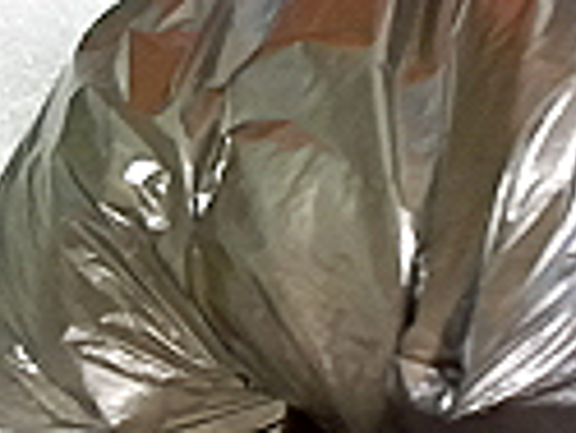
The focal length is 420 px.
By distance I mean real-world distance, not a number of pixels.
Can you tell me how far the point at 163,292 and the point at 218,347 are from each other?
0.025 meters

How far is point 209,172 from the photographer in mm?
130

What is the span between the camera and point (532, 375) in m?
0.128

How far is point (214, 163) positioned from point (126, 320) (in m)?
0.058

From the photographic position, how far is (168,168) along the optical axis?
13.1 cm

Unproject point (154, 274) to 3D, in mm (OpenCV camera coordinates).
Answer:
(-43, 18, 131)

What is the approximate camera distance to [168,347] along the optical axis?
0.132 metres

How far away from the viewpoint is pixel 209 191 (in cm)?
12.9

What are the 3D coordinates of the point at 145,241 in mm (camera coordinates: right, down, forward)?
(-46, 8, 131)

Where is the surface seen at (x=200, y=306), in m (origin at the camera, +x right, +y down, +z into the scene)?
(-0.027, 0.028, 0.129)

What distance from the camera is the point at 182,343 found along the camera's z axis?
13.2 centimetres

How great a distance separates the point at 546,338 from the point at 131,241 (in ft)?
0.425

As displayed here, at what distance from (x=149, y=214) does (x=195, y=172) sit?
0.065 ft

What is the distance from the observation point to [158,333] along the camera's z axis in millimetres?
132

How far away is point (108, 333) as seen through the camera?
0.430ft

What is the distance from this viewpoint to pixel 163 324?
0.434 ft
